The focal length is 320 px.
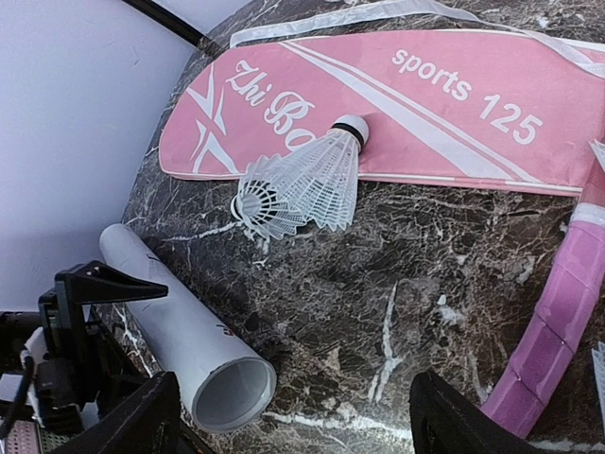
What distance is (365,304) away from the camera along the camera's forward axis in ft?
0.63

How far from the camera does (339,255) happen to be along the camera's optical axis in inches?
8.61

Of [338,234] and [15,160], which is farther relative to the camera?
[15,160]

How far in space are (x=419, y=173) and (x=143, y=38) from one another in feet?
2.59

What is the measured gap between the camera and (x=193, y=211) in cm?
38.8

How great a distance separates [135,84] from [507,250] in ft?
2.60

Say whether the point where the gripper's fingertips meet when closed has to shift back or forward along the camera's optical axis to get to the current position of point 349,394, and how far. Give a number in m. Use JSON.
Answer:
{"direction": "forward", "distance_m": 0.084}

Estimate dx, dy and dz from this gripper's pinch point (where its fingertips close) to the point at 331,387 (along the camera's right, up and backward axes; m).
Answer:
(0.023, -0.049, -0.094)

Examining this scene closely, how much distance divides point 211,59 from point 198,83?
0.378 ft

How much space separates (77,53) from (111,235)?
493mm

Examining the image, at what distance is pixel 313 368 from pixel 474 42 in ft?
0.82

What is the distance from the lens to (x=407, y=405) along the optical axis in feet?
0.50

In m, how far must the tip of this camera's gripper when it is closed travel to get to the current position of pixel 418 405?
0.04

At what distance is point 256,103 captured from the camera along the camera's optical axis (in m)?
0.36

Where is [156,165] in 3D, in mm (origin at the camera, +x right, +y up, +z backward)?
(-257, 115, -561)

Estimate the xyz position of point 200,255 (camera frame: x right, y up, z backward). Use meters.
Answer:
(-0.101, -0.030, -0.342)

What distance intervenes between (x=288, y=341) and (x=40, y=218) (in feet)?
1.98

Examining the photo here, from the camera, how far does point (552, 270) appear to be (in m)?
0.11

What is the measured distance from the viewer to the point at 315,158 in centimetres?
19.4

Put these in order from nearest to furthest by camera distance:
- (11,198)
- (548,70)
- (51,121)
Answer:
(548,70) → (11,198) → (51,121)

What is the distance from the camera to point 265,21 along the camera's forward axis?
46.2 centimetres

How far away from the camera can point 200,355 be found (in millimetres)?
196

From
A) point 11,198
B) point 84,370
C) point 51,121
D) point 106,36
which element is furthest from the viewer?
point 106,36

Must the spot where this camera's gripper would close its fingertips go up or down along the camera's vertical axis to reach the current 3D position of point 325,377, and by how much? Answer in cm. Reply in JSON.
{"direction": "down", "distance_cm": 4.5}

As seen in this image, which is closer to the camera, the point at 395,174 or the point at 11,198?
the point at 395,174

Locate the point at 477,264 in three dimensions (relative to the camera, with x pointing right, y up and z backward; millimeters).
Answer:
(98, -19, -153)
